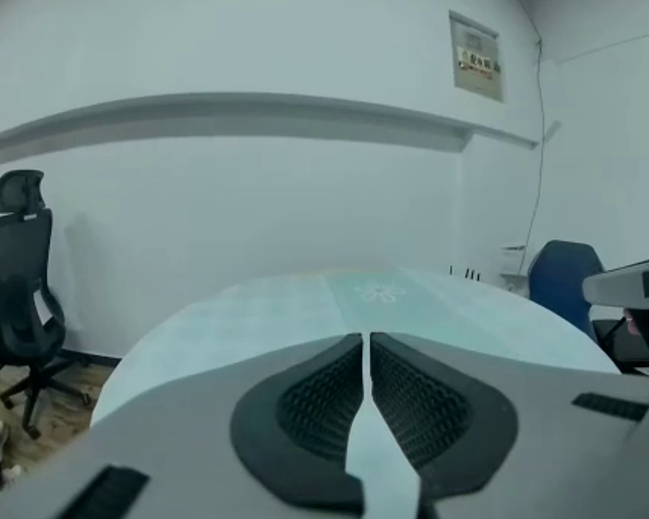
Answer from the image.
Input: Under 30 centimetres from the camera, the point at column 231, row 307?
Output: no
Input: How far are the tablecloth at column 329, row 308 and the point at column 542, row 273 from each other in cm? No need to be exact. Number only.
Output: 117
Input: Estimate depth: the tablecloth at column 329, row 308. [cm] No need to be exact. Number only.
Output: 57
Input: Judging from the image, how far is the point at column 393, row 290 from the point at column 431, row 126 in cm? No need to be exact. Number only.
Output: 100
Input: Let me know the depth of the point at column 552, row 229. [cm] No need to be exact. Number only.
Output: 109
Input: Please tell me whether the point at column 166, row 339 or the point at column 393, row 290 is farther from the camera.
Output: point at column 393, row 290
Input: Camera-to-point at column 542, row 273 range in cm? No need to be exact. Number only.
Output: 90
